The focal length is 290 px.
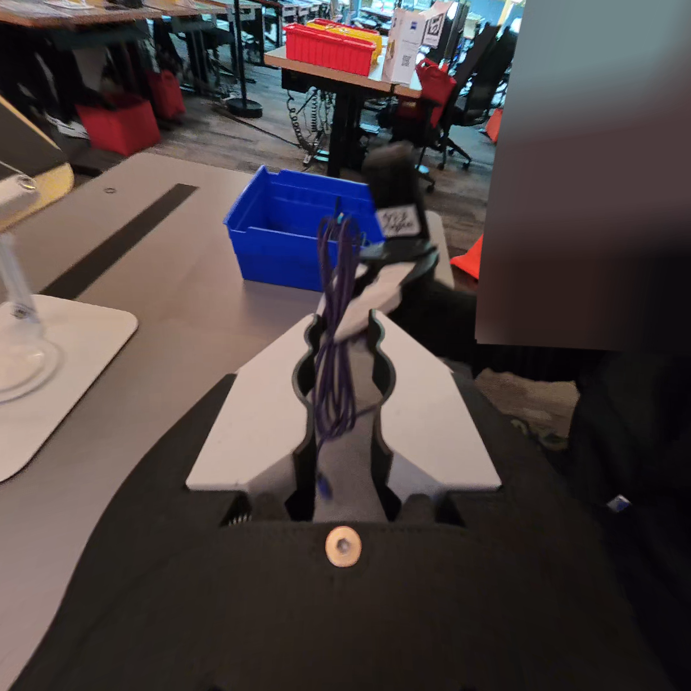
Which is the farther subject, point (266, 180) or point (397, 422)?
point (266, 180)

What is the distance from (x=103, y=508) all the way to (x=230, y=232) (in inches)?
13.36

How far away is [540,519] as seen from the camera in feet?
0.185

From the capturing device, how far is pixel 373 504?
29.7 cm

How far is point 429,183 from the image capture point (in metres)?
2.677

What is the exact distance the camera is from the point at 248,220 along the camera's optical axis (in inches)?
18.94

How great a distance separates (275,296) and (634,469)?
0.468m

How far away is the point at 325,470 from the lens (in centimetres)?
31.0

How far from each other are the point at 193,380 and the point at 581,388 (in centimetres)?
48.7

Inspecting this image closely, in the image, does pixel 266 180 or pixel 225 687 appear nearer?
pixel 225 687

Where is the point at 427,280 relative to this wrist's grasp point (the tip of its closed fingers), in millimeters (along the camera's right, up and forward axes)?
(67, 38, 86)

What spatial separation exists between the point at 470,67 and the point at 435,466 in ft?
8.566

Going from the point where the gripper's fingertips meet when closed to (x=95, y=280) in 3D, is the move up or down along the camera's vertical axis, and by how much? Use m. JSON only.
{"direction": "up", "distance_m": 0.080}

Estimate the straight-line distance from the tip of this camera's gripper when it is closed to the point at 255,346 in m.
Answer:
0.276

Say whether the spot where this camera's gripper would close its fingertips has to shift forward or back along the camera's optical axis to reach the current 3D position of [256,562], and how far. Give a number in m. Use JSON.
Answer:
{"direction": "back", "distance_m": 0.104}

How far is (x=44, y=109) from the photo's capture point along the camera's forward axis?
205.0 cm

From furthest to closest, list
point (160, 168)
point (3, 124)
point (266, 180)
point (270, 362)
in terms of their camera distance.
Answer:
point (160, 168) > point (266, 180) > point (3, 124) > point (270, 362)

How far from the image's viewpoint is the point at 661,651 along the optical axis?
222 mm

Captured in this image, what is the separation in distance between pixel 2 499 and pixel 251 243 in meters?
0.365

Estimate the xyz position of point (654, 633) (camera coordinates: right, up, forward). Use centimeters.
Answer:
(24.1, -22.4, 22.6)

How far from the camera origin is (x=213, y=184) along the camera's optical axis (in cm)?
66.4

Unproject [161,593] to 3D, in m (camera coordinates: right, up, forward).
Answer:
(-0.028, -0.037, 0.044)

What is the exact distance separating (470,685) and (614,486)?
34.8 centimetres

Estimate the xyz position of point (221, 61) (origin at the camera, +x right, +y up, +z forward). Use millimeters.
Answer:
(-1691, 3870, 3954)

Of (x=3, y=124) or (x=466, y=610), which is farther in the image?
(x=3, y=124)

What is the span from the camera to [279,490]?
68mm

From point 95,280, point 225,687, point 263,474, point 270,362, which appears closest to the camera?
point 225,687
